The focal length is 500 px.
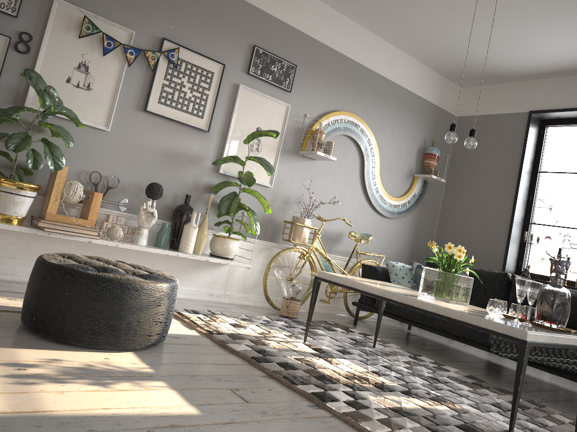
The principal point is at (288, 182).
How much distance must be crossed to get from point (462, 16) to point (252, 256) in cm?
291

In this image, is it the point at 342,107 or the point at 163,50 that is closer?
the point at 163,50

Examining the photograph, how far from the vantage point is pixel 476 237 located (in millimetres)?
5746

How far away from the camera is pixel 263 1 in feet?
14.8

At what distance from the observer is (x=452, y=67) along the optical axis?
19.0 ft

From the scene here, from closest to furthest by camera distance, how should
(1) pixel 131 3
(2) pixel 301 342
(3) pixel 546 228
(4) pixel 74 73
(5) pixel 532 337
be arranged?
1. (5) pixel 532 337
2. (2) pixel 301 342
3. (4) pixel 74 73
4. (1) pixel 131 3
5. (3) pixel 546 228

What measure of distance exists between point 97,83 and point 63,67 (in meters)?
0.25

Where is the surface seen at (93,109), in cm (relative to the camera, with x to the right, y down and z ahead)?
(-142, -53, 363)

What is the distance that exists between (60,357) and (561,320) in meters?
2.46

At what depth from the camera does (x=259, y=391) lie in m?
2.20

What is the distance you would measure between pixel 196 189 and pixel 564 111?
3.93m

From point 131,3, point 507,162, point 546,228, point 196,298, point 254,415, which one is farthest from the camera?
point 546,228

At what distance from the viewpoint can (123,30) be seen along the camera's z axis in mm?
3733

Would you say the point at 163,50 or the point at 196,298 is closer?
the point at 163,50

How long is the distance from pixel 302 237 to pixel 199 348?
6.64 ft

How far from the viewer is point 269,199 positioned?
15.2ft

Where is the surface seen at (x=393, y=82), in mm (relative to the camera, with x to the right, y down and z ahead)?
(1172, -1119, 5590)

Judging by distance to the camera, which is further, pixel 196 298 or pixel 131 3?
pixel 196 298

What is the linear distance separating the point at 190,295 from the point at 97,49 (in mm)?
2077

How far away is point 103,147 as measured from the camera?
3.71 metres

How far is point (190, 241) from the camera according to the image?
384cm

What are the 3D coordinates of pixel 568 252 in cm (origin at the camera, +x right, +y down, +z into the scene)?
(1915, 485, 3406)

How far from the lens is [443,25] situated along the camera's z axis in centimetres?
484
